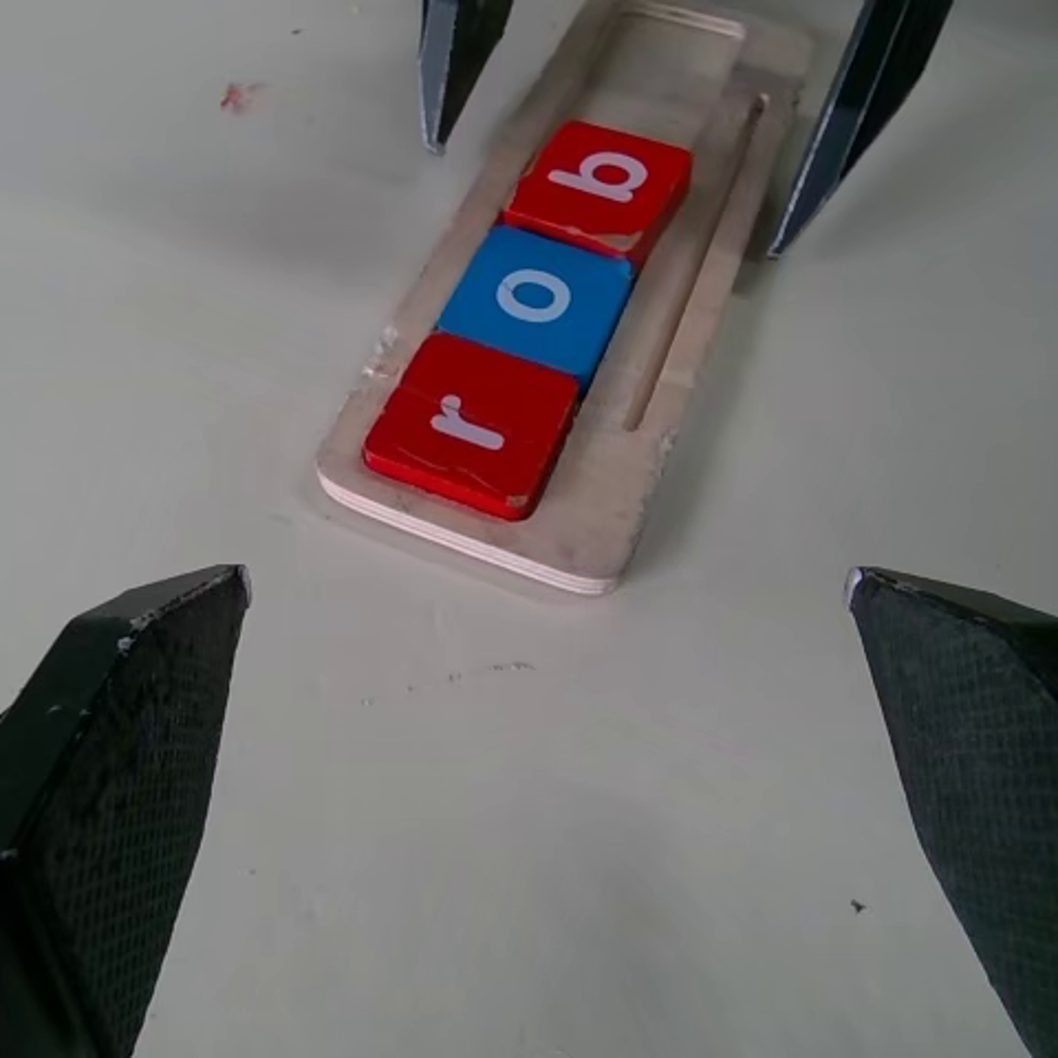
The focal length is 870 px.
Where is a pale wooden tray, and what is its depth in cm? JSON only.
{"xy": [710, 78], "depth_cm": 21.1}
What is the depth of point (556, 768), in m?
0.140
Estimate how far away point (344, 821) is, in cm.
13.3
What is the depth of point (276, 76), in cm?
21.1
